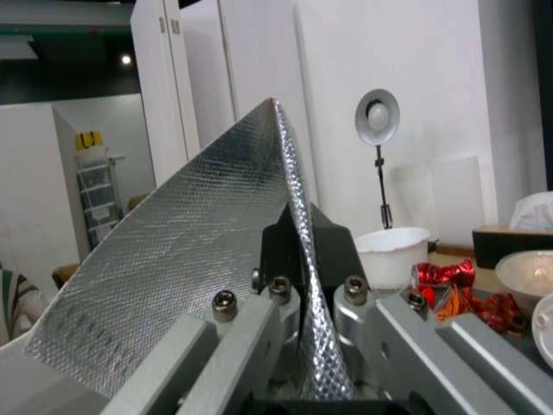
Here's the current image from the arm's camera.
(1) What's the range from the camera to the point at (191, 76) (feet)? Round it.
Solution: 5 feet.
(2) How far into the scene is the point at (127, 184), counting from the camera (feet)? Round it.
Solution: 17 feet.
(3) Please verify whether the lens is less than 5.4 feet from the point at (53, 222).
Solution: No.
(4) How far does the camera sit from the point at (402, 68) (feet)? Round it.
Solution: 3 feet.
